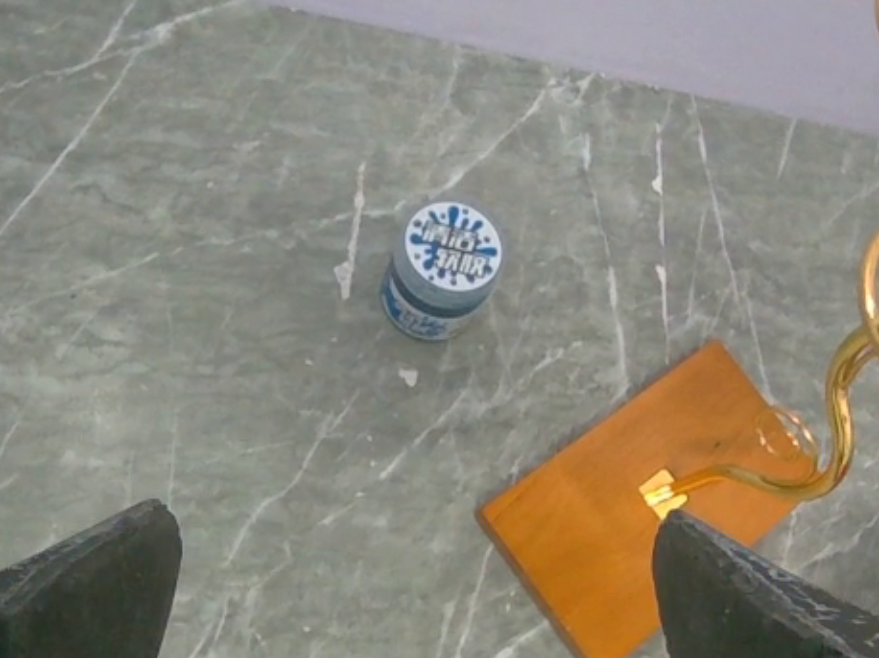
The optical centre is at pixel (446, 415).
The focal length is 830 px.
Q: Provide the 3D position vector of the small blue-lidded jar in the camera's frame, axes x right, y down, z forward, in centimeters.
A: (-0.4, -7.9, 47.4)
